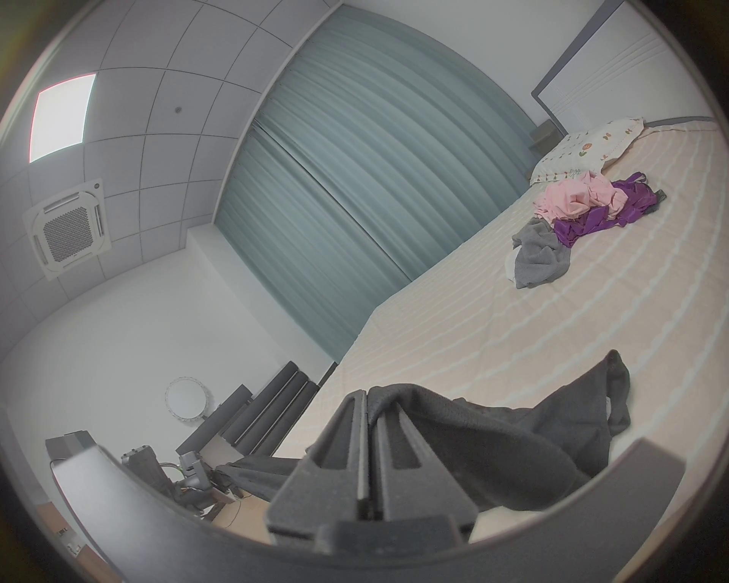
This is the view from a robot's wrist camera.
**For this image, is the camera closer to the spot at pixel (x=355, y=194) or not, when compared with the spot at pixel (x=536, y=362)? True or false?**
false

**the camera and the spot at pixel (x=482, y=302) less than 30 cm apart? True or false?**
false

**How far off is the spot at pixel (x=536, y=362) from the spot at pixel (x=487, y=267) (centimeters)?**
50.9

